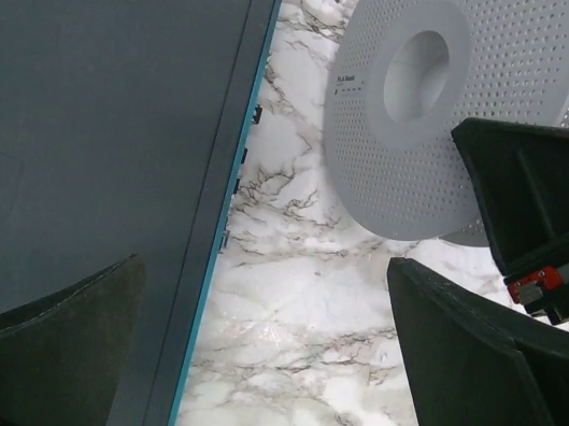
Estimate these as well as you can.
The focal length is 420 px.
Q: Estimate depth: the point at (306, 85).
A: 34.6 centimeters
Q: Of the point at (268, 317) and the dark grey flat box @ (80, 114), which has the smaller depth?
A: the dark grey flat box @ (80, 114)
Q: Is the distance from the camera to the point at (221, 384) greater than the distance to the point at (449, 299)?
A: yep
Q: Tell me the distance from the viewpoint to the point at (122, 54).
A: 25.8 centimeters
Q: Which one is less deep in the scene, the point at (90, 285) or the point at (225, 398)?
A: the point at (90, 285)
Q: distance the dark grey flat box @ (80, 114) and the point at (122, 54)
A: 4.5 centimeters
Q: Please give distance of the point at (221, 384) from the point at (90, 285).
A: 24.7 centimeters
